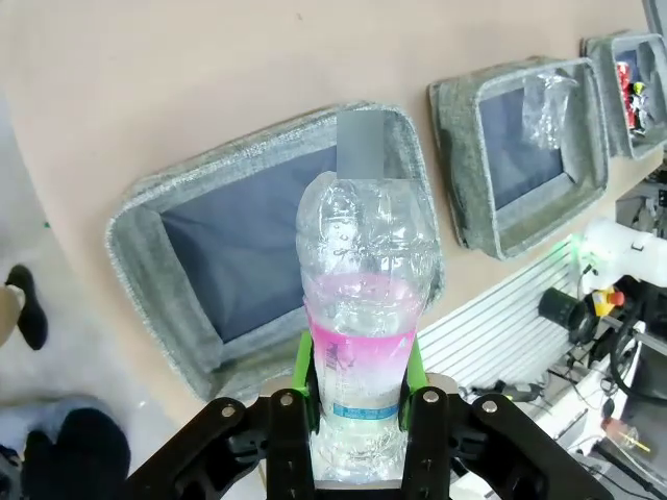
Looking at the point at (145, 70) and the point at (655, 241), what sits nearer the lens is the point at (145, 70).
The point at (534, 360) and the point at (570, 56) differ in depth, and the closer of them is the point at (570, 56).
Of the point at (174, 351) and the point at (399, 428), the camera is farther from the point at (174, 351).
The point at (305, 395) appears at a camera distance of 11.5cm.
